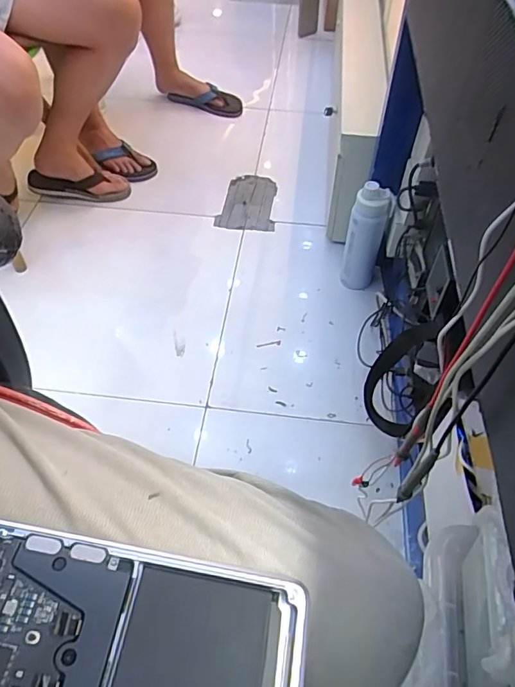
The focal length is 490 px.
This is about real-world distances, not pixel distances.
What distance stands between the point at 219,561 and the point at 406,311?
86.0 cm

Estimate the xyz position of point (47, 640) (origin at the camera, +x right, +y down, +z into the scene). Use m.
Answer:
(-0.099, 0.139, 0.230)

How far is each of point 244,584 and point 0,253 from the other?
0.24 m

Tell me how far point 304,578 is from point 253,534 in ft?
0.12

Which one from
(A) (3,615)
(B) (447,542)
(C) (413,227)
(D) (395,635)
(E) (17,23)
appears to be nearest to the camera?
(A) (3,615)

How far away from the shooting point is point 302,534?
0.28 metres

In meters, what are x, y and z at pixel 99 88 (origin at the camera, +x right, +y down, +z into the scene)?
(-0.375, -0.603, 1.162)

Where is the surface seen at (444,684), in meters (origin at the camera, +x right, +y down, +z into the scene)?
(0.175, 0.319, 0.459)

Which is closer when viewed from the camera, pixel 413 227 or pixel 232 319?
pixel 413 227

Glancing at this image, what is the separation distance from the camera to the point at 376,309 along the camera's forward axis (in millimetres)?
1131

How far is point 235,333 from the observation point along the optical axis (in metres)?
1.16

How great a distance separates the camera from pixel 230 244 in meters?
1.38

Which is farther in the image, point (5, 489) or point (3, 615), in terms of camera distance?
point (5, 489)

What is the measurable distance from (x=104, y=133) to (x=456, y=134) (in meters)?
1.06

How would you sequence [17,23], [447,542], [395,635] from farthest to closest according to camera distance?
[17,23]
[447,542]
[395,635]

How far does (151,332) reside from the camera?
133.7 centimetres

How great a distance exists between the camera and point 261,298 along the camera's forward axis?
4.170 feet

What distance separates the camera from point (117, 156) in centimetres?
154.5

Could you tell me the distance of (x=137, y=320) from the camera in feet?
4.38

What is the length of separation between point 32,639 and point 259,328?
0.97 meters

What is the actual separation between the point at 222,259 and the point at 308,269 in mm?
241

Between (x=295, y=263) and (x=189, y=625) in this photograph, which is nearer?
(x=189, y=625)

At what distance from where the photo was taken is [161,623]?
0.787ft
